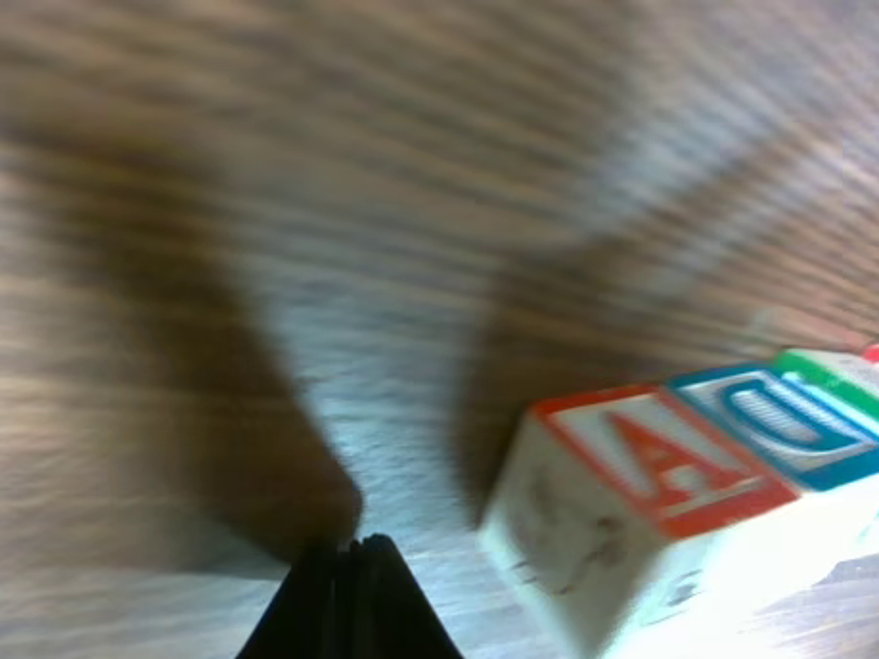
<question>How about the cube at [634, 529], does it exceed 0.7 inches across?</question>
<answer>Yes.</answer>
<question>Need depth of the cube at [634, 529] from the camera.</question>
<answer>3.1 inches.</answer>
